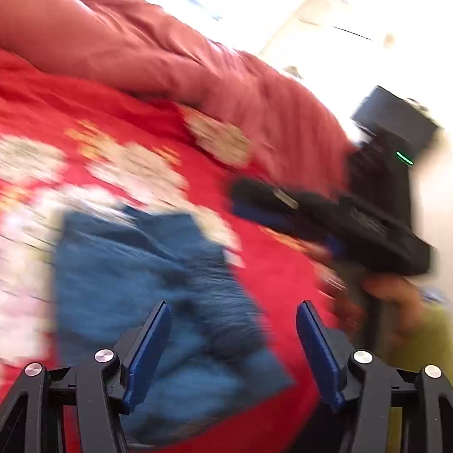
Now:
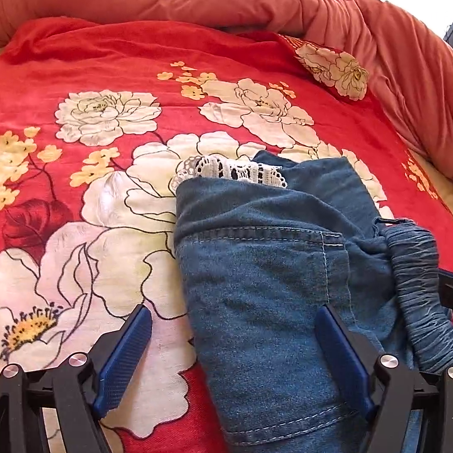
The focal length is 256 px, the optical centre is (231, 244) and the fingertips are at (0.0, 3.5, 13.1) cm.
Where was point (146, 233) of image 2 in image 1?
[34, 249]
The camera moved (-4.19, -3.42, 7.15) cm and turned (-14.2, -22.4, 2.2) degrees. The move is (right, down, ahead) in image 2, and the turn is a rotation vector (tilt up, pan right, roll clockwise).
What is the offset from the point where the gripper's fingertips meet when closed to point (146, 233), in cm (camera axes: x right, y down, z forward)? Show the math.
Match in image 1: (34, 249)
Lens distortion: too large to triangulate
Depth ≈ 14.7 cm
Right of the camera ≈ -5.1 cm
Down from the camera ≈ -0.6 cm
From the fingertips = (right, down, depth) - fingertips = (-5.1, -0.6, 14.7) - (0.0, 3.5, 13.1) = (-5.1, -4.1, 1.6) cm
Would the fingertips close on that exact spot? no
